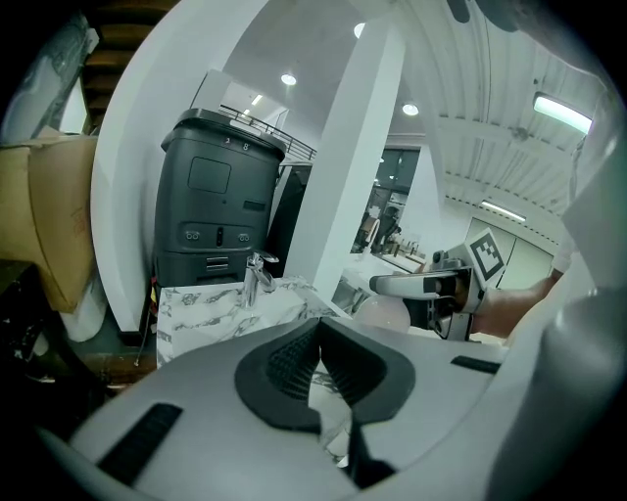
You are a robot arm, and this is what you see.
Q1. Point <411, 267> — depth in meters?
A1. about 1.63 m

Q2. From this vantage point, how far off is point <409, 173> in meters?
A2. about 4.85 m

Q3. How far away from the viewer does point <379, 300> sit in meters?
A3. about 0.18 m

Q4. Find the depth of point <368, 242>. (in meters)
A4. about 1.08 m

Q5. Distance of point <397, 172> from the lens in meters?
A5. about 5.14 m

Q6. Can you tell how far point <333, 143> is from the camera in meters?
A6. about 0.60 m

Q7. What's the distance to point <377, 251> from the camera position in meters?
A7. about 2.50 m

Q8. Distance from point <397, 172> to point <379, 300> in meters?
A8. about 6.63 m

